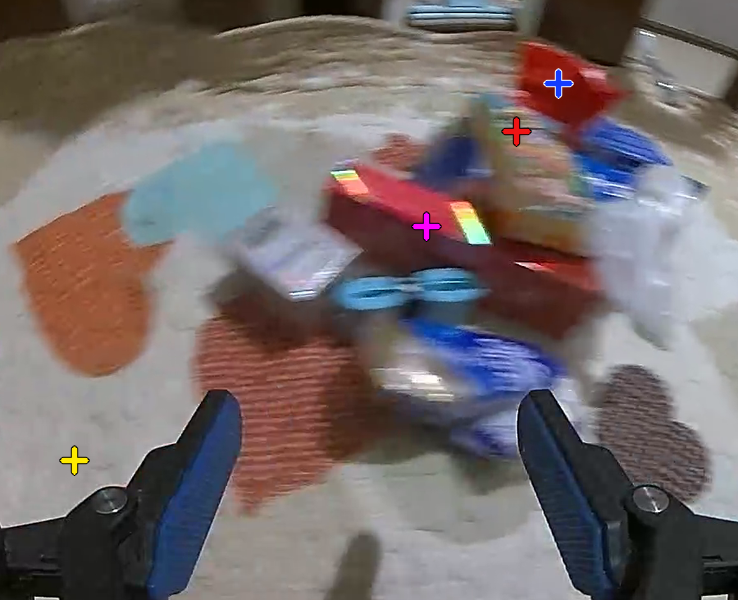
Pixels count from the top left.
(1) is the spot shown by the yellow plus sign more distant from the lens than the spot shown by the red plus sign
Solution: no
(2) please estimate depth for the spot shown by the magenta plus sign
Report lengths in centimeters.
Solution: around 21.6 cm
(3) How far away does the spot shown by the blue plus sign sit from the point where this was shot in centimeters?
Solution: around 26.1 cm
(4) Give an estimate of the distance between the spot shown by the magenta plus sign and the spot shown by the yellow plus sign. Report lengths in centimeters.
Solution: around 18.7 cm
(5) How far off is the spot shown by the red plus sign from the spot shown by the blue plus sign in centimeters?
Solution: around 7.0 cm
